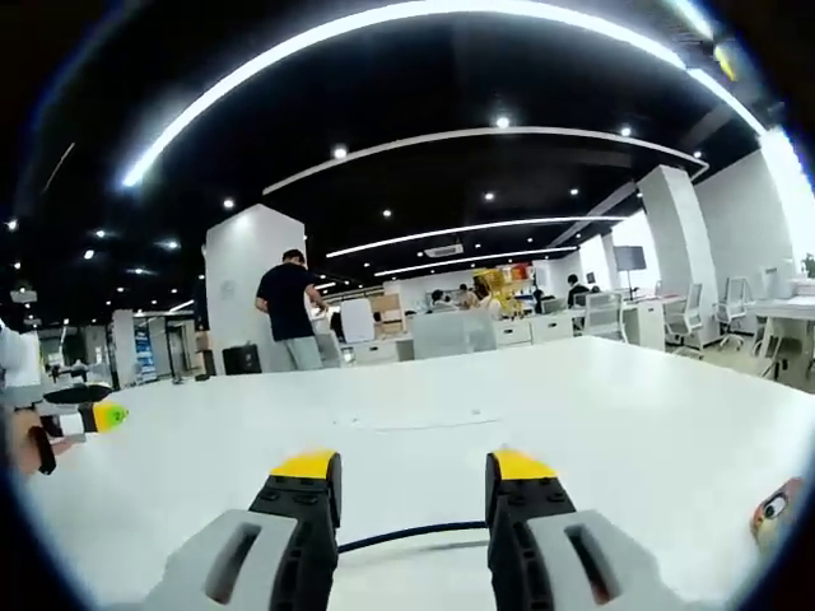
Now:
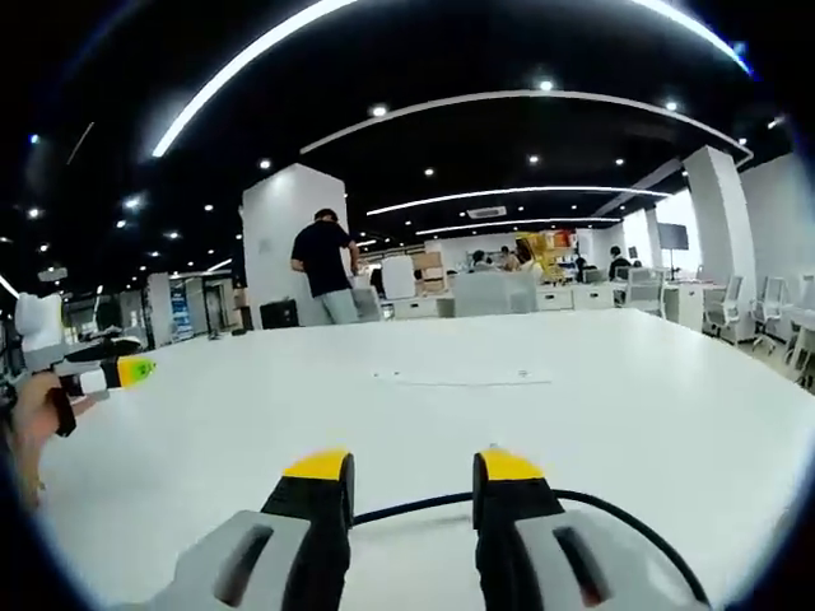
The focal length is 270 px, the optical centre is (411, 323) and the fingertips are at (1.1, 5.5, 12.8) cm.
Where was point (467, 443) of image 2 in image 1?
[436, 483]
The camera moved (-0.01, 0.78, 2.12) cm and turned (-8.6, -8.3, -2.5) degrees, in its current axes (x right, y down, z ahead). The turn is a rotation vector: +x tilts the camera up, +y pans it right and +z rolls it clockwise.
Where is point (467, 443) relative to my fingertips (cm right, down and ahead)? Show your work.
Same point in image 1: (436, 483)
Lens distortion: too large to triangulate
Estimated depth: about 22.4 cm
Right of the camera: about 5.1 cm
Down from the camera: about 10.9 cm
Offset = (right, down, depth) - fingertips = (5.1, 10.9, 22.4) - (1.1, 5.5, 12.8) = (4.0, 5.4, 9.6) cm
Is that point where the fingertips would close? no
